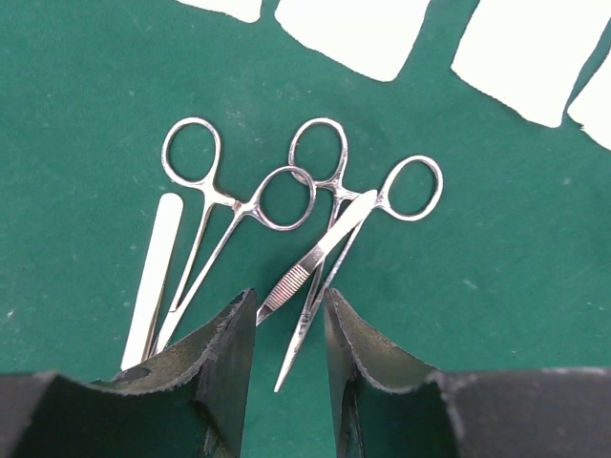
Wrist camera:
- Does the photo show a clamp? Reply YES or NO.
- YES
- I want to know how far the flat steel handle @ column 153, row 277 is from the camera. Don't guess: give "absent" if it isn't shown.
- approx. 164mm
